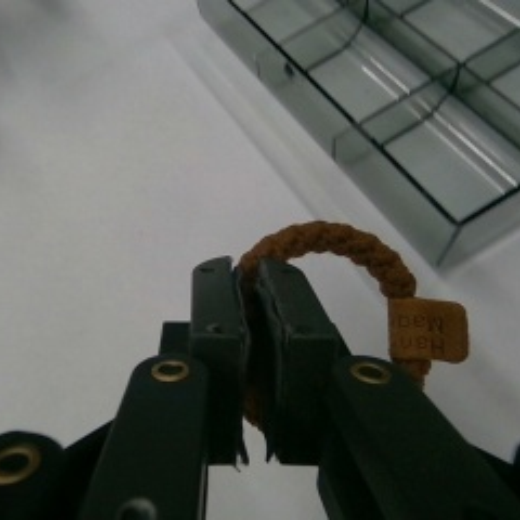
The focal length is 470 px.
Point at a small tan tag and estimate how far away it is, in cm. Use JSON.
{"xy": [430, 330], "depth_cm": 8.6}
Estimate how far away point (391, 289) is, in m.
0.095
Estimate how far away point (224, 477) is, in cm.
16.9
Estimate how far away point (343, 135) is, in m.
0.181
